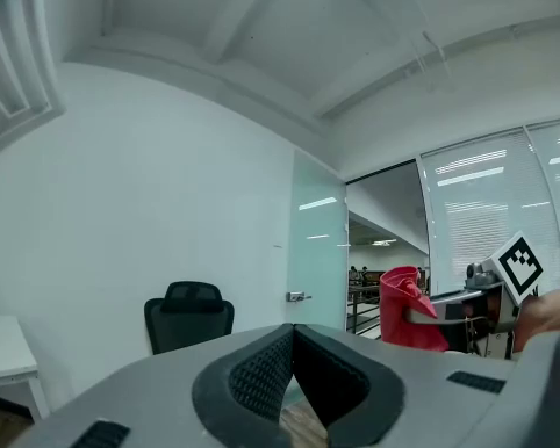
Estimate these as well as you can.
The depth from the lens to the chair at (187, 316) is 2.9 feet.
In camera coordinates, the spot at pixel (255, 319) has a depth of 3.9 feet.
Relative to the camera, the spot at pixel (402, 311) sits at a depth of 0.5 feet.
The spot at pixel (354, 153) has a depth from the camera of 6.9 feet.
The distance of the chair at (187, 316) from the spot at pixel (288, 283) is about 2.7 feet.
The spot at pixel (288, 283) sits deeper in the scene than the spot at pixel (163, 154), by 1.2 feet.
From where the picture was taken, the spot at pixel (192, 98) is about 4.1 feet away.
